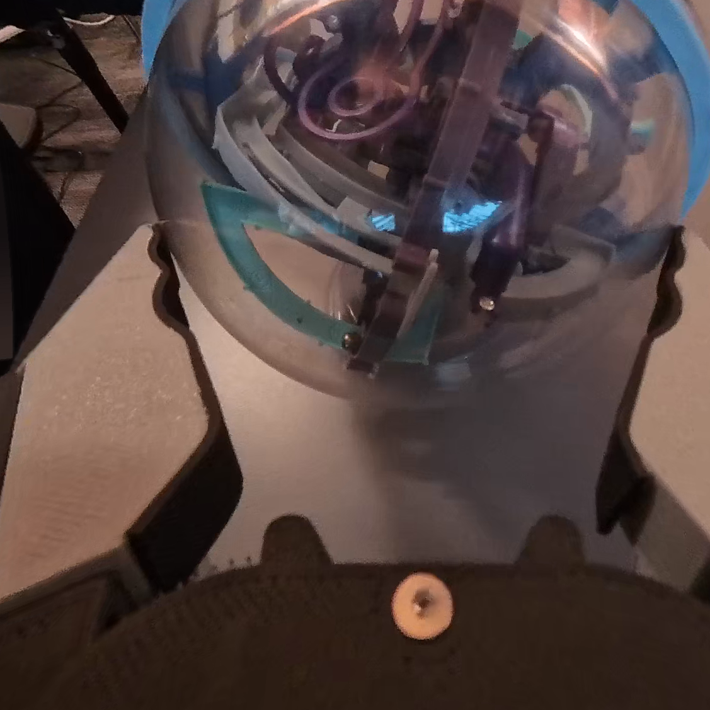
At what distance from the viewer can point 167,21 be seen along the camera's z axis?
0.375ft

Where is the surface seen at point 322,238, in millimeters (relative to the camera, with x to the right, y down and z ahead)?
(-7, -28, 113)

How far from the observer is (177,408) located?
3.22 inches

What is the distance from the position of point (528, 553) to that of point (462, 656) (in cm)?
1.5

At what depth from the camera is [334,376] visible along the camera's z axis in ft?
0.464

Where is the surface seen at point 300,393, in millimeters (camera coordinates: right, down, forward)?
(-22, 13, 242)

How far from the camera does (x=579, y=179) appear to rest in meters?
0.101

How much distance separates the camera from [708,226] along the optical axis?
0.231 meters

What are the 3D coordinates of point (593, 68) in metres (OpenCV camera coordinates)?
(0.050, -0.061, 0.092)

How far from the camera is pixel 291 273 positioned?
122 millimetres

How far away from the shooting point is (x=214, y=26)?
106 millimetres

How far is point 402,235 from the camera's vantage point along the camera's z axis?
0.107m

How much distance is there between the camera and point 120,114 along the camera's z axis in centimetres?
85.0
